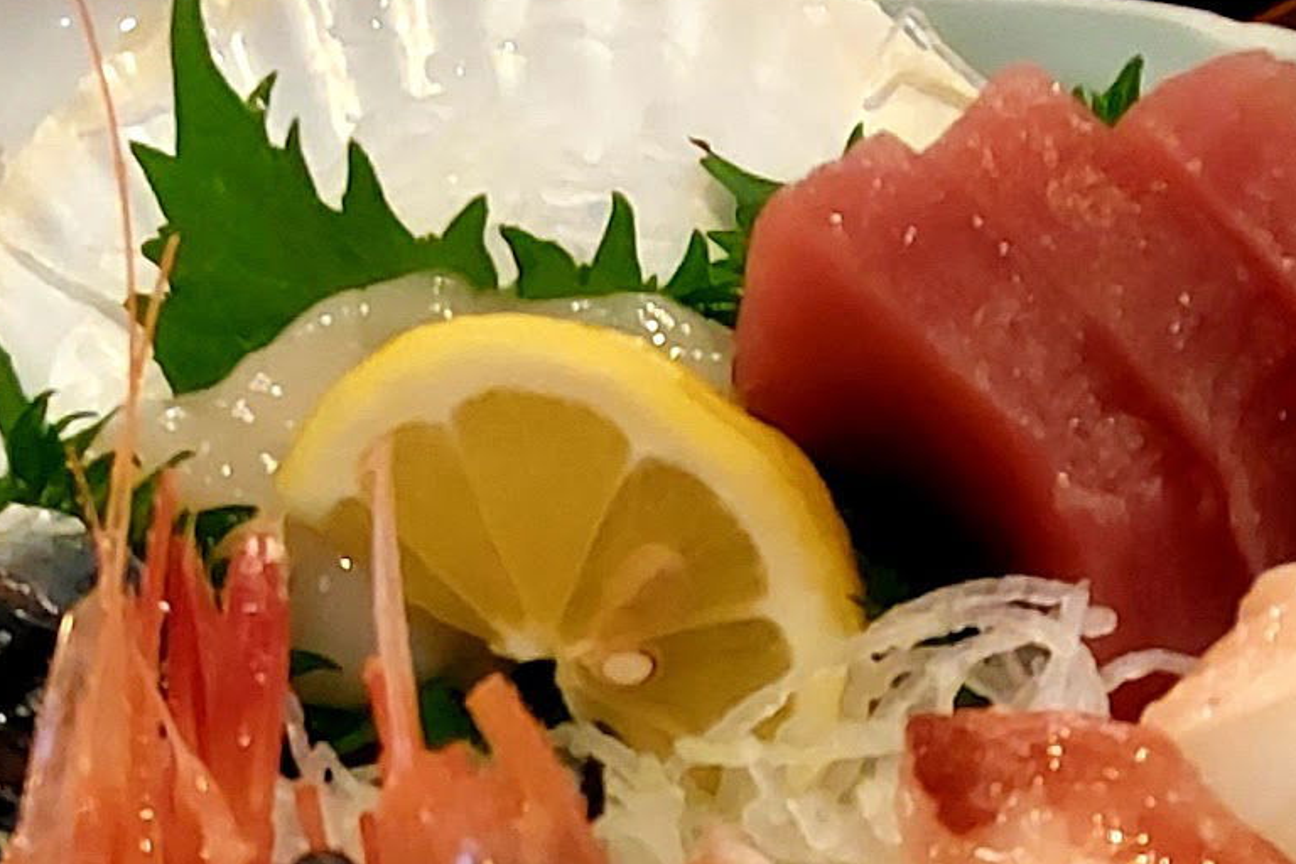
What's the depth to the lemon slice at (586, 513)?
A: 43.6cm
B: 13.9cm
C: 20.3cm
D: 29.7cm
D: 29.7cm
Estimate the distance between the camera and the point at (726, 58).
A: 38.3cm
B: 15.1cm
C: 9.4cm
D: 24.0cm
A: 38.3cm
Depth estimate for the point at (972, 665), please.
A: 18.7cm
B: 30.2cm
B: 30.2cm
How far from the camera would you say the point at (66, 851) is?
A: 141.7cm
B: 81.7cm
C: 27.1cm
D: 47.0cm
C: 27.1cm
